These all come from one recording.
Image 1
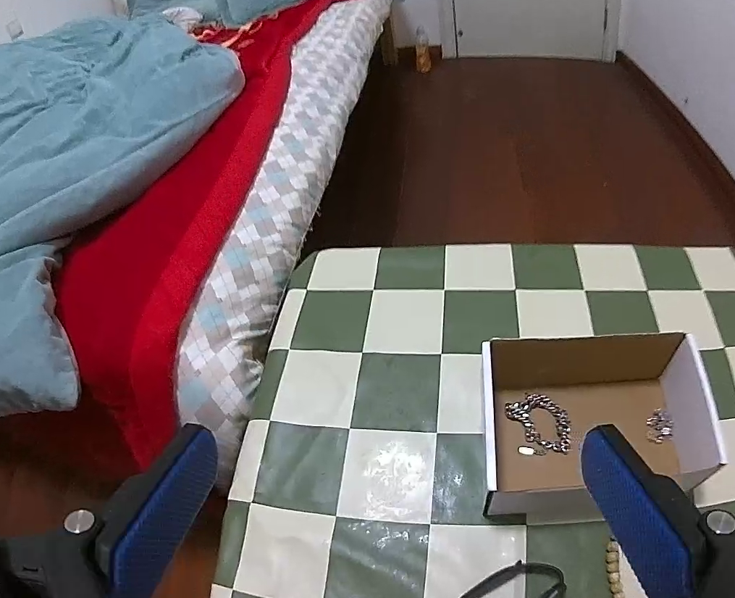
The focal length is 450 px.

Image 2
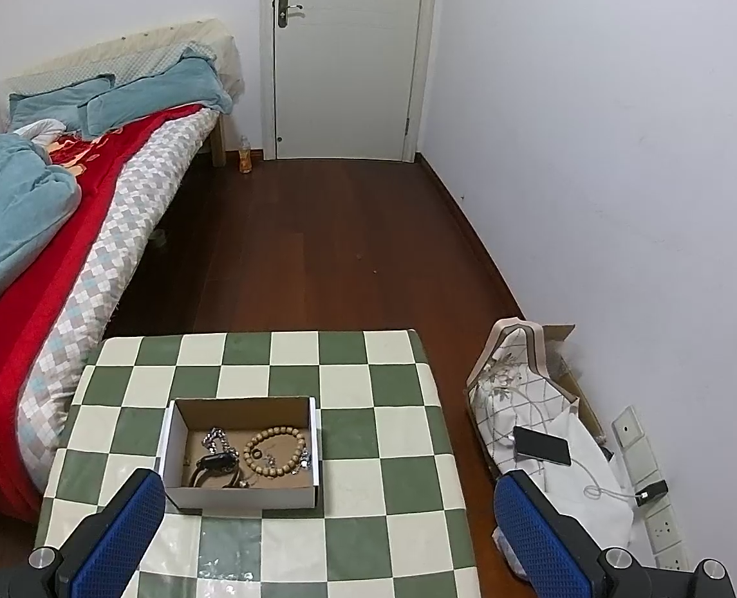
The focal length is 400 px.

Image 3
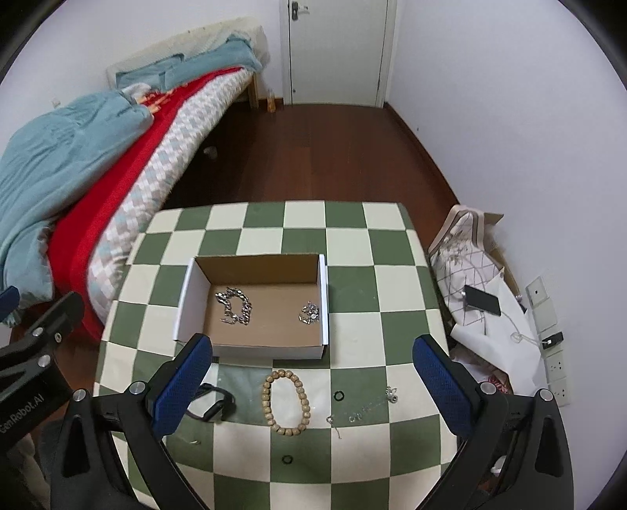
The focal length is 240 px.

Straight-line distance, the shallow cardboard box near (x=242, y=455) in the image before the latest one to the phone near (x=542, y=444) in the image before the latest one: 65.4 cm.
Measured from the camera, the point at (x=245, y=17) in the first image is 143.2 cm away.
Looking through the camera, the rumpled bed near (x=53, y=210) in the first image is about 47.8 cm away.
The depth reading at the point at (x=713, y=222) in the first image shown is 102.8 cm.
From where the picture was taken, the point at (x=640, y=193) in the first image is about 115.1 cm away.
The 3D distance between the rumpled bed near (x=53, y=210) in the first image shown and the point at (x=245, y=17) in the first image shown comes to 136.3 cm.
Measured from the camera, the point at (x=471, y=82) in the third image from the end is 178.2 cm away.
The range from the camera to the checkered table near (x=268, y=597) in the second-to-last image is 33.1 cm.
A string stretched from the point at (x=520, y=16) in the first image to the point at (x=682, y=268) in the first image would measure 195.6 cm.
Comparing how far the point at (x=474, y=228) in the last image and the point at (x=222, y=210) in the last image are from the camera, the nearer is the point at (x=222, y=210) in the last image.
